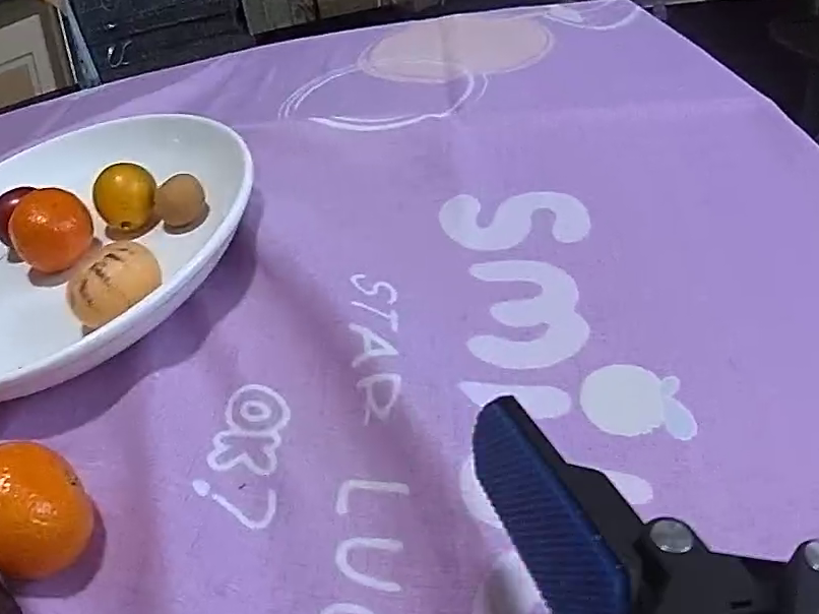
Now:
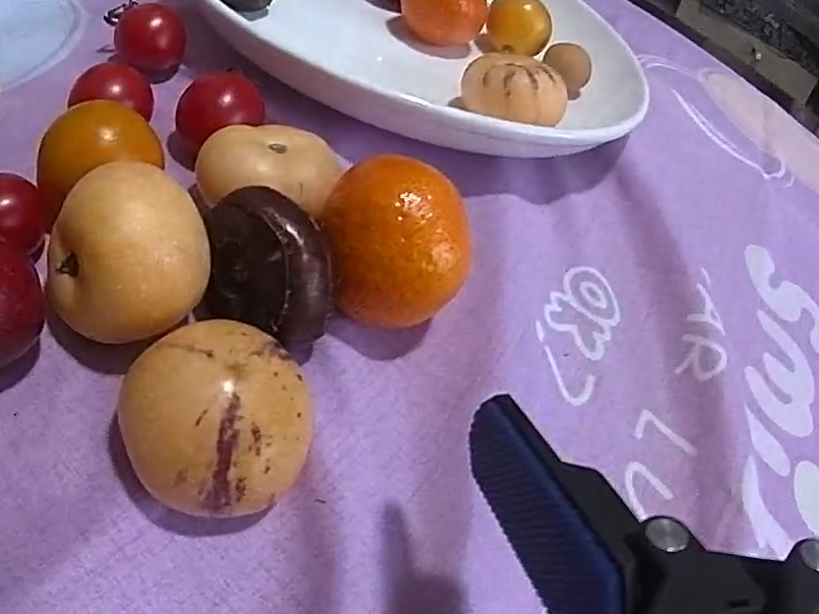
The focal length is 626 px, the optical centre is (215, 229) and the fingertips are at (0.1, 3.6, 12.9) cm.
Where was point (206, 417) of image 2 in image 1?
out of view
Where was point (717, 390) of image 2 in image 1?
[402, 417]
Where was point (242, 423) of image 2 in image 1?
out of view
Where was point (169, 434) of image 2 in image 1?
out of view
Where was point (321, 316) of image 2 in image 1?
out of view
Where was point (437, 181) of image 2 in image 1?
[16, 452]
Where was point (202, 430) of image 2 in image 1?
out of view
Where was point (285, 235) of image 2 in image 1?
out of view
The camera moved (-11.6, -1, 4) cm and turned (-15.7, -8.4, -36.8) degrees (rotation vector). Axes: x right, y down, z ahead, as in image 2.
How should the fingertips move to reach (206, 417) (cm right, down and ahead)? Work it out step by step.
In image 1: out of view, so can't triangulate
Estimated depth: about 12.2 cm
Right of the camera = (x - centre x) * depth / focal length = (206 - 215) * 12.2 / 626 = -0.2 cm
Down from the camera = (y - centre y) * depth / focal length = (417 - 229) * 12.2 / 626 = 3.7 cm
From the fingertips = (right, down, depth) - fingertips = (-0.2, 3.7, 12.2) - (0.1, 3.6, 12.9) = (-0.3, 0.1, -0.7) cm
Between the fingers? yes
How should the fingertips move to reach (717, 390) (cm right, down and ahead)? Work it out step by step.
In image 1: (402, 417)
Lens distortion: too large to triangulate
Estimated depth: about 15.6 cm
Right of the camera: about 17.1 cm
Down from the camera: about 5.5 cm
From the fingertips = (right, down, depth) - fingertips = (17.1, 5.5, 15.6) - (0.1, 3.6, 12.9) = (17.0, 1.9, 2.7) cm
Between the fingers? no
